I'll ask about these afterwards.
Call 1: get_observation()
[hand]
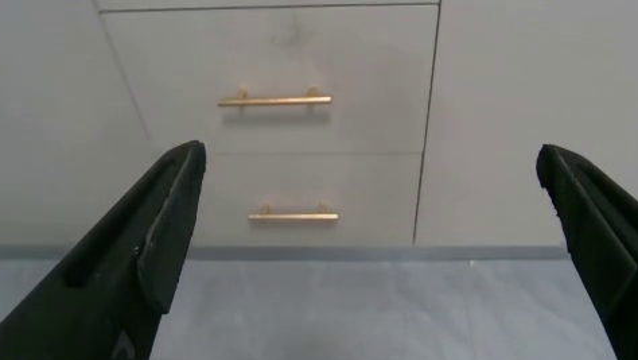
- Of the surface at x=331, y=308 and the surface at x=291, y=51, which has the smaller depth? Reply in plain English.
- The surface at x=291, y=51 is closer to the camera.
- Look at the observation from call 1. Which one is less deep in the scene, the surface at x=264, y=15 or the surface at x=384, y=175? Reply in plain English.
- The surface at x=264, y=15 is closest.
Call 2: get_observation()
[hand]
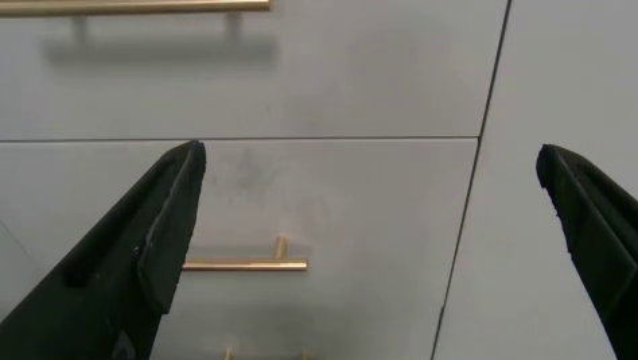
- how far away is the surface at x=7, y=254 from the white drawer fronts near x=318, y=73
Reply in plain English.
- Roughly 35.6 centimeters in a straight line.
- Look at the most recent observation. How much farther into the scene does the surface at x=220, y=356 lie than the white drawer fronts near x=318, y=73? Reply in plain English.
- About 31.7 centimeters further away.
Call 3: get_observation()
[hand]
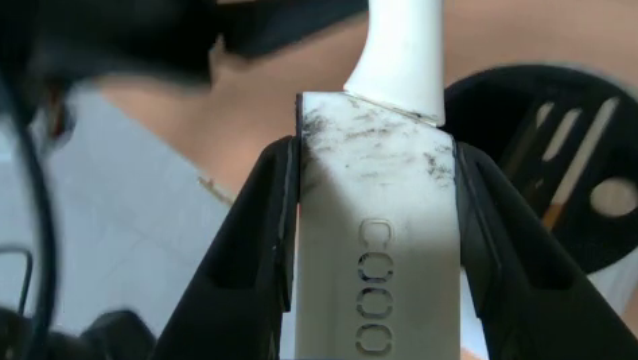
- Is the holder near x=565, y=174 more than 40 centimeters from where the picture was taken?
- nope
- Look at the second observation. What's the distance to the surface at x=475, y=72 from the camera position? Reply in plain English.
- Looks like 27.1 centimeters.
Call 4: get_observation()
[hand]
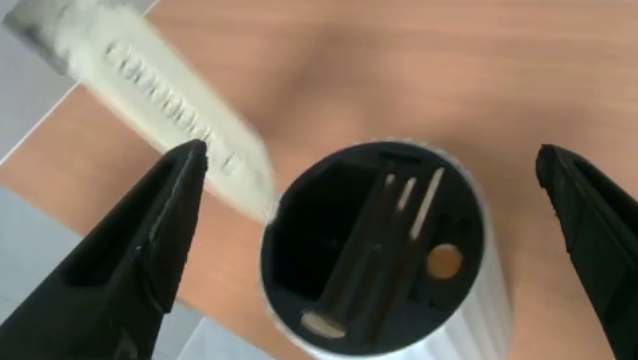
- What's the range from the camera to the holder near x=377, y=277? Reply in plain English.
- It's roughly 25.1 centimeters from the lens.
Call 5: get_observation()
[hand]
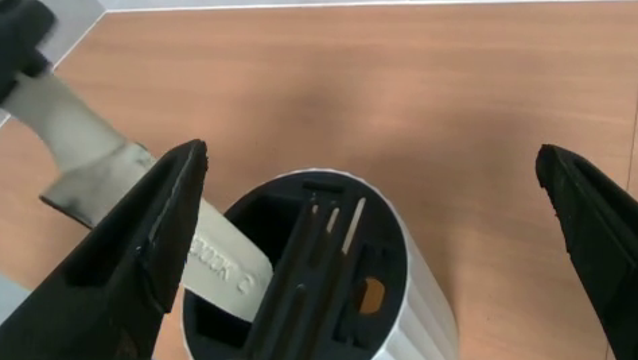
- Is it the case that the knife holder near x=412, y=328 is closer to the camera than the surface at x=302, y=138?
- yep
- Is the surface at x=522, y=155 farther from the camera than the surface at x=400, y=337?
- yep
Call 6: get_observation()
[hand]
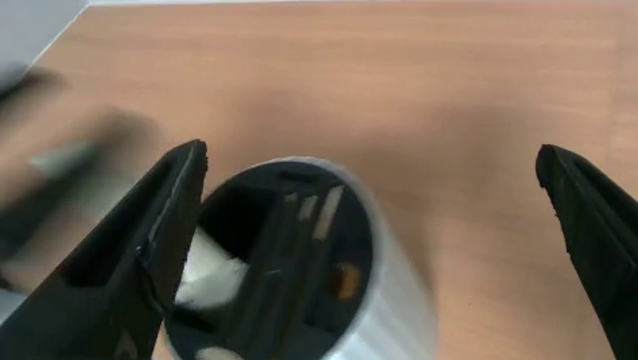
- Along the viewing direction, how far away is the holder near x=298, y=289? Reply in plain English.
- About 24.7 centimeters.
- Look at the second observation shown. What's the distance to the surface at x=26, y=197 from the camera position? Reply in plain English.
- That's 36.9 centimeters.
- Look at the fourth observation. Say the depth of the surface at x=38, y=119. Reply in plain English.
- I'd estimate 95.4 centimeters.
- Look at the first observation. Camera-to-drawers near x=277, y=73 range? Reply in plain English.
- Depth: 57.9 centimeters.
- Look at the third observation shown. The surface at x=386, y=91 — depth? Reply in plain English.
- Depth: 12.7 centimeters.
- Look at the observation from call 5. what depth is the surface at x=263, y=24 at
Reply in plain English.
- That's 79.4 centimeters.
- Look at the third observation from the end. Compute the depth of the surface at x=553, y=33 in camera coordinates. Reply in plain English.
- I'd say 55.5 centimeters.
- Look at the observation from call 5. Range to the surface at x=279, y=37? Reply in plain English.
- Close to 76.4 centimeters.
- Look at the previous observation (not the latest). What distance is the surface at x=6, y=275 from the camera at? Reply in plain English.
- It's about 70.0 centimeters away.
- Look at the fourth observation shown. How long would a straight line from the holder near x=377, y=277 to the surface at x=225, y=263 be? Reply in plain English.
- roughly 34.9 centimeters
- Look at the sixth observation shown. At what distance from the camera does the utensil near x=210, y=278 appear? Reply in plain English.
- Around 27.5 centimeters.
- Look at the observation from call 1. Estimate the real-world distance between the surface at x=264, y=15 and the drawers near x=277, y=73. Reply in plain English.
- Approximately 7.9 centimeters.
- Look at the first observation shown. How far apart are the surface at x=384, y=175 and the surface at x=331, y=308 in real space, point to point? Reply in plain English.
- Roughly 27.4 centimeters.
